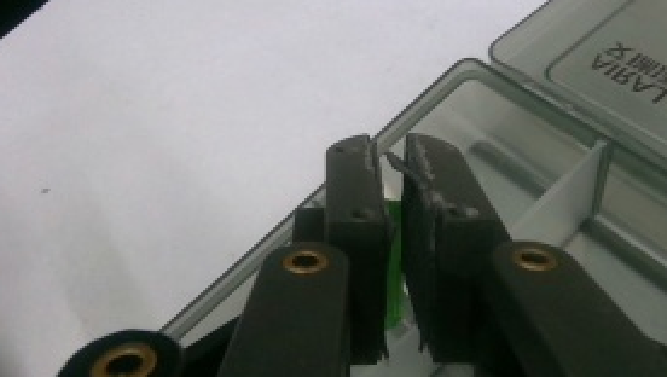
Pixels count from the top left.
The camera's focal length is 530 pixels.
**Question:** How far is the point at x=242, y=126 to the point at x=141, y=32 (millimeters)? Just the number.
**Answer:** 107

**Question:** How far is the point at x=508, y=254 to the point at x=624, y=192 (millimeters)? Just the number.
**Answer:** 111

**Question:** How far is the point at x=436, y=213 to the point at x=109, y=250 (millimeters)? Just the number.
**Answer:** 182

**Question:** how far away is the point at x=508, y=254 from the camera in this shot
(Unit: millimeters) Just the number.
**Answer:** 75

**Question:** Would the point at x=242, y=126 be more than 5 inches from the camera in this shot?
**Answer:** Yes.

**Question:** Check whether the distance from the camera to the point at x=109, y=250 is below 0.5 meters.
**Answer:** Yes.

